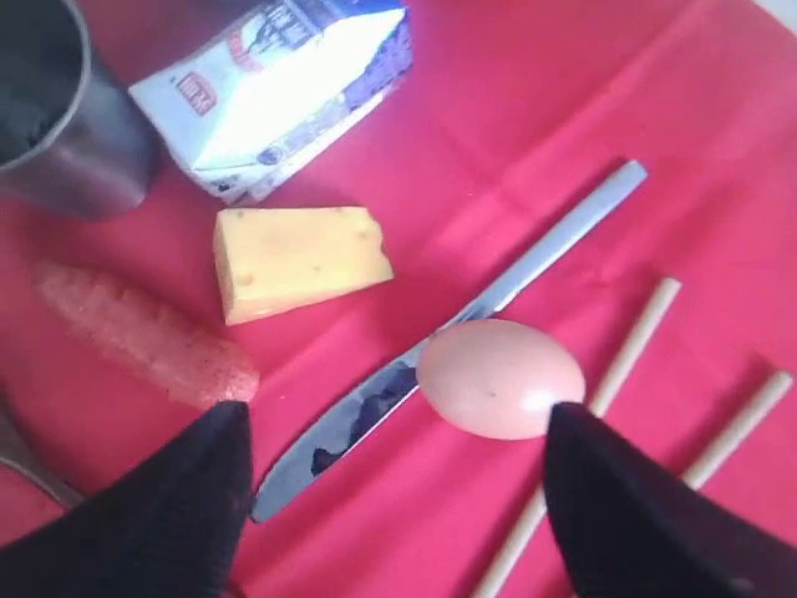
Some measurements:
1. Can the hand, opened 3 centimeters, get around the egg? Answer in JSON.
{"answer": false}
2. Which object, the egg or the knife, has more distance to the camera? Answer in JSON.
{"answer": "knife"}
